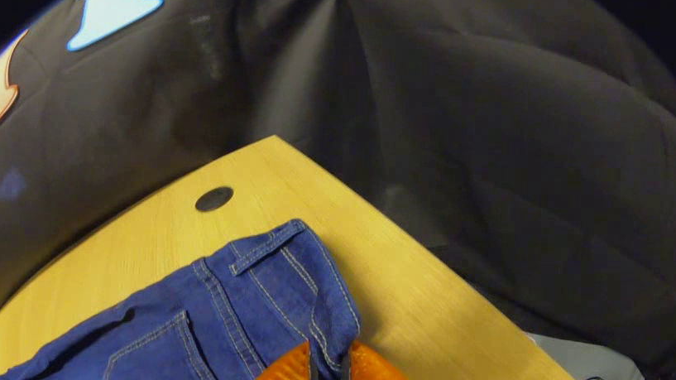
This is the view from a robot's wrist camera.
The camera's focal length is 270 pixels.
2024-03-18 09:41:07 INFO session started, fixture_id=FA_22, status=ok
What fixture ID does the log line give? The log line gives the fixture ID as FA_22.
Distance from camera: which is greater, point x=440, y=204 or point x=346, y=268? point x=440, y=204
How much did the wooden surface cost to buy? The photo can't tell me what it cost.
Of the two, point x=246, y=63 and the jeans near x=189, y=343, which one is farther back? point x=246, y=63
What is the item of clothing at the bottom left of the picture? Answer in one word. Jeans
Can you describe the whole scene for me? A pair of dark blue jeans lies on a light, yellowish wooden table with a round dark disc set in its surface. Orange gripper fingers reach in from the bottom edge and touch the denim. Large black sheeting fills the background, with a few bright shapes at the top left.
